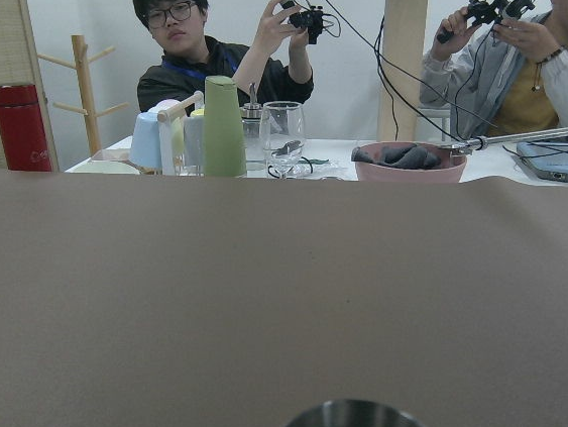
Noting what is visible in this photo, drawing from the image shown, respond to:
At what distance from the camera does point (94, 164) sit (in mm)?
875

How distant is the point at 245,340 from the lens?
0.340 m

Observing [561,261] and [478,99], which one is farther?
[478,99]

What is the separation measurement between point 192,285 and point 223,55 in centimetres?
120.2

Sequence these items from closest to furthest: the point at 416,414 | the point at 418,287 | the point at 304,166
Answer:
the point at 416,414
the point at 418,287
the point at 304,166

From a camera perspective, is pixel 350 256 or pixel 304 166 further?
pixel 304 166

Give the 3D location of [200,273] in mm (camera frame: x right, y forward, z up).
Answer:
(-77, 433, -55)

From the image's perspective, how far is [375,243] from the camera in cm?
48.5

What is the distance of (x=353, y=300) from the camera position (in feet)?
1.271

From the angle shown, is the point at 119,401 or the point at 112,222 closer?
the point at 119,401

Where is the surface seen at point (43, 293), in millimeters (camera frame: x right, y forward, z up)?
(-204, 403, -68)

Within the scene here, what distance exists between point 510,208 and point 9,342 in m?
0.541

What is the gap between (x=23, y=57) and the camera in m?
1.767

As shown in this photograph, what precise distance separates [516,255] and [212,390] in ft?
1.071

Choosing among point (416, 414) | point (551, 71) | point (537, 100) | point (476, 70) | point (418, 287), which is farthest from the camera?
point (476, 70)

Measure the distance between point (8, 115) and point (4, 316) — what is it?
0.468 meters

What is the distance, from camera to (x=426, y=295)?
0.394 metres

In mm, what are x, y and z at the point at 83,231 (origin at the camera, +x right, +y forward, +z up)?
(-221, 522, -20)

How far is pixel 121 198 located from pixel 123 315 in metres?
0.275

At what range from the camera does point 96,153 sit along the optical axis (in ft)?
3.156

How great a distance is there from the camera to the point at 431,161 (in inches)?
32.68

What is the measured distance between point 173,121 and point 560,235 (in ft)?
2.019

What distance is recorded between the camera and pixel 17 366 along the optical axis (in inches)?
12.50
